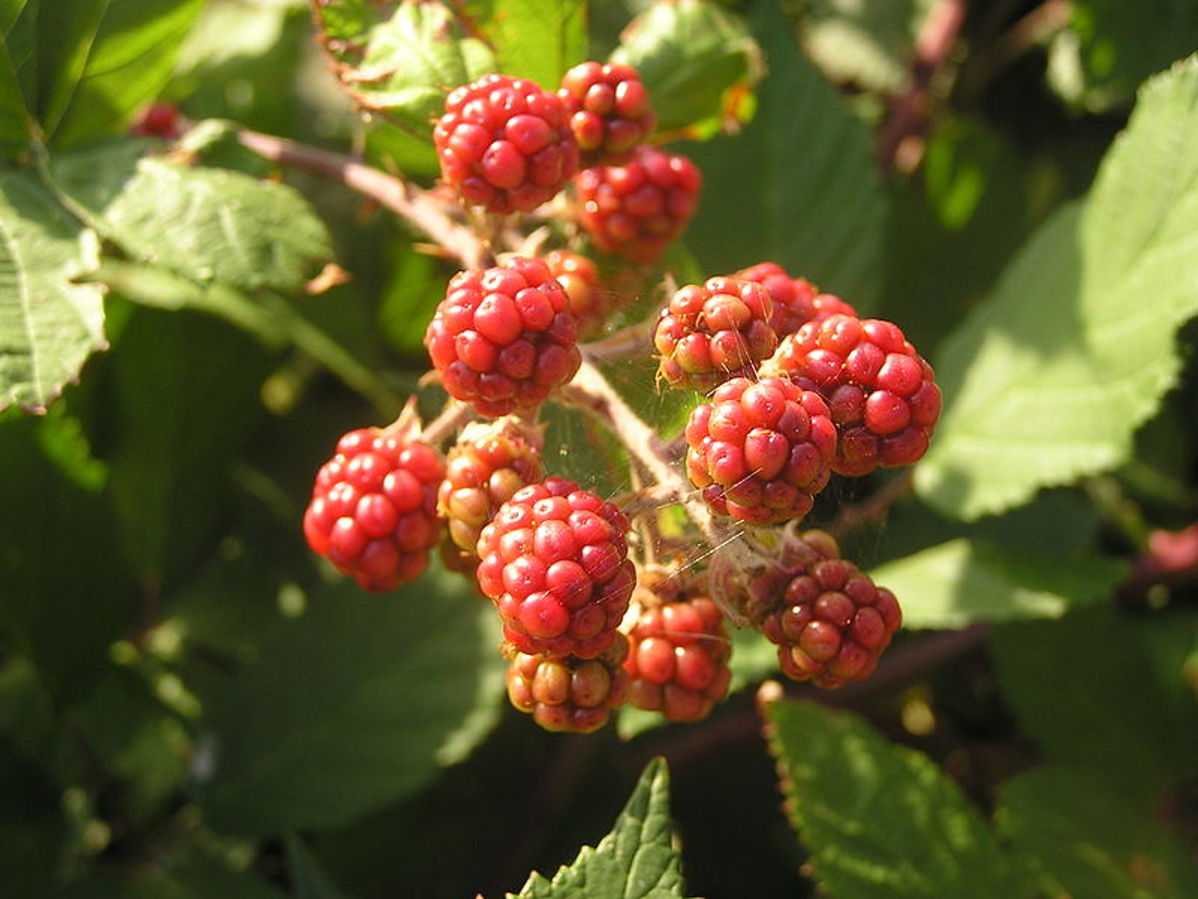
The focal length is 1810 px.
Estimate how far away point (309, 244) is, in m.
0.187
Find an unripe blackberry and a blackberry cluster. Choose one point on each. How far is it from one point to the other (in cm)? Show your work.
Unripe blackberry: pixel (557, 570), depth ~ 14.7 cm
Blackberry cluster: pixel (731, 435), depth ~ 14.7 cm
Offset across the image ~ 1.8 cm
Depth offset = 14.7 - 14.7 = 0.0 cm
Straight-line distance = sqrt(offset across the image**2 + depth offset**2) = sqrt(1.8**2 + 0.0**2) = 1.8 cm
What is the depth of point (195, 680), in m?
0.237
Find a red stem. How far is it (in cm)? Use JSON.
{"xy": [376, 191], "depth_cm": 19.0}
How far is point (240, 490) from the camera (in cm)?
25.2
